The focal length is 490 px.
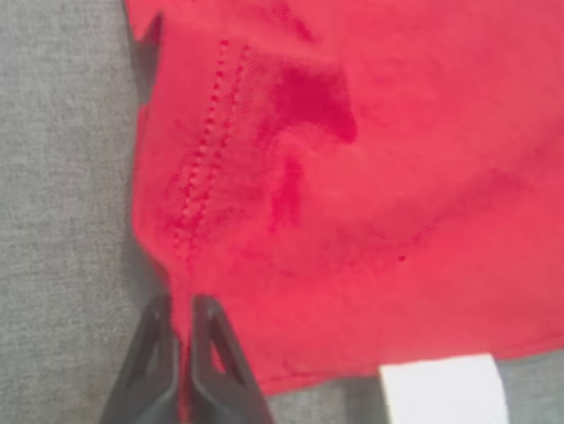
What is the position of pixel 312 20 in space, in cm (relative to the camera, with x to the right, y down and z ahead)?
(0.8, -5.1, 14.2)

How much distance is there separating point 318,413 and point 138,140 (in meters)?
0.08

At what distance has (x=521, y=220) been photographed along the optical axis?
0.15 m

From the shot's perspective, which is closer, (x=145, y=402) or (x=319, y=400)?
(x=145, y=402)

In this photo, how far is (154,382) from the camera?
0.243 feet

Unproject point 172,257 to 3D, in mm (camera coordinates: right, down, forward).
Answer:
(-24, 10, 107)

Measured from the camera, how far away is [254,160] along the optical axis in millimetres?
122

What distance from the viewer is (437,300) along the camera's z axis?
0.424 ft

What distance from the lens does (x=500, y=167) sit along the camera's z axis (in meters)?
0.15

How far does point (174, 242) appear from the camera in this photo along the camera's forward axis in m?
0.11

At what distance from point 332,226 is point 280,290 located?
2.0 centimetres

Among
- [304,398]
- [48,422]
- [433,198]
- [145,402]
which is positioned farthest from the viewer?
[433,198]

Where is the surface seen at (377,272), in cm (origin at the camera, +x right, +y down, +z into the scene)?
(2.4, 1.5, 12.7)

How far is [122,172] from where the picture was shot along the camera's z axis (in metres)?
0.11

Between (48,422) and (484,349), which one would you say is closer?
(48,422)

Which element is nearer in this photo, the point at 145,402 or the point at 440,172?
the point at 145,402

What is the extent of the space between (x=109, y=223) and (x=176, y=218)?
15mm

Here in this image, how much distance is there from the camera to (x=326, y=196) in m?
0.12

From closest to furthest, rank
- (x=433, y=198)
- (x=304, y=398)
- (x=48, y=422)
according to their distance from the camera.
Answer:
(x=48, y=422) → (x=304, y=398) → (x=433, y=198)

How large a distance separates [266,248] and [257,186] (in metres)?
0.01

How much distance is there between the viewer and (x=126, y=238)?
108mm

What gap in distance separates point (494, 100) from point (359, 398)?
0.310ft

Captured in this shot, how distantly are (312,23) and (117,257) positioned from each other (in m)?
0.08
